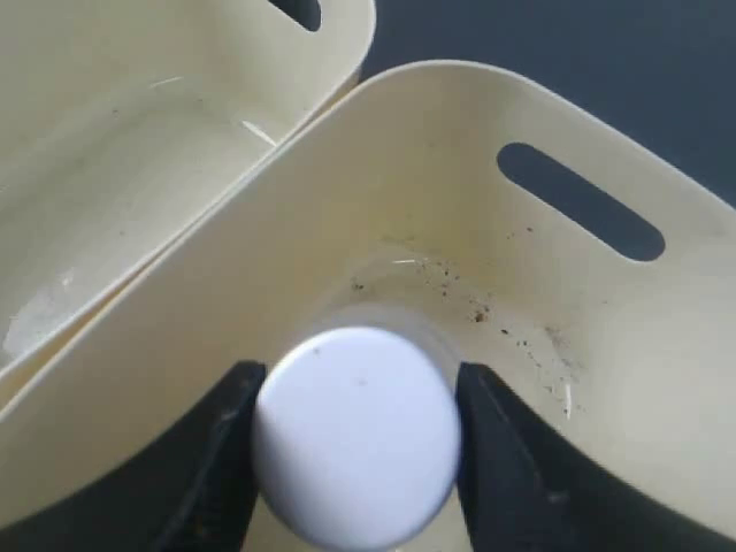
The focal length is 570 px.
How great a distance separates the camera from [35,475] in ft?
0.527

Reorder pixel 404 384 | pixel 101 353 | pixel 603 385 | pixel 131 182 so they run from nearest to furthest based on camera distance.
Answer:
pixel 404 384, pixel 101 353, pixel 603 385, pixel 131 182

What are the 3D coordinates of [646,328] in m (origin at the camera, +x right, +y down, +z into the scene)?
(0.119, 0.032, 0.243)

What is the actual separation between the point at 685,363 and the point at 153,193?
277 mm

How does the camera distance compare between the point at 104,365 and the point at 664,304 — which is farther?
the point at 664,304

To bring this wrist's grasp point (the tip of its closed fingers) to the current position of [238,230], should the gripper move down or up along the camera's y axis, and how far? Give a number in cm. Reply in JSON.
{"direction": "up", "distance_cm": 3.9}

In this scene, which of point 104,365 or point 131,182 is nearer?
point 104,365

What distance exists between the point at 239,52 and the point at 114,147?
92 mm

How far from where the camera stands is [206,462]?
81 mm

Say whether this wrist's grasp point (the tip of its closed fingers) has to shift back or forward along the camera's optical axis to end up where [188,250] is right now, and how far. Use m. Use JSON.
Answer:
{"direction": "forward", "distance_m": 0.051}

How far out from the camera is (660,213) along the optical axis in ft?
0.711

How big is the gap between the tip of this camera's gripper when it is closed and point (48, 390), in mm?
90

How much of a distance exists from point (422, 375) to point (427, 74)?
5.77 inches

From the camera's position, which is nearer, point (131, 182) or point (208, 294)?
point (208, 294)

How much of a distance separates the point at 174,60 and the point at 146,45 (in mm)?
18

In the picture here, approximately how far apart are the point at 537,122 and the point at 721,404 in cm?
12.1

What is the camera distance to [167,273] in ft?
0.555

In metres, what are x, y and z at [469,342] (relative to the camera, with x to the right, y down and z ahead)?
(0.056, 0.049, 0.309)

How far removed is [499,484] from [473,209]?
19.7 cm

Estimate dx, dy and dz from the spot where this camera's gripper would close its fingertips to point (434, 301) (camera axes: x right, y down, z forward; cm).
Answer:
(3.9, -0.4, 19.7)

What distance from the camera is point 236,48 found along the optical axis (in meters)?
0.327

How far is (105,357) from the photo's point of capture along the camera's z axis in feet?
0.542

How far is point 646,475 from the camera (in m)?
0.221

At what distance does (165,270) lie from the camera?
6.61 inches

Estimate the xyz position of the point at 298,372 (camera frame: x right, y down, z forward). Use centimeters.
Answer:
(-1.2, 2.1, 10.1)

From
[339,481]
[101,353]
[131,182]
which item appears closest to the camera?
[339,481]

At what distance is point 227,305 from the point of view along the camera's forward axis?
0.209 meters
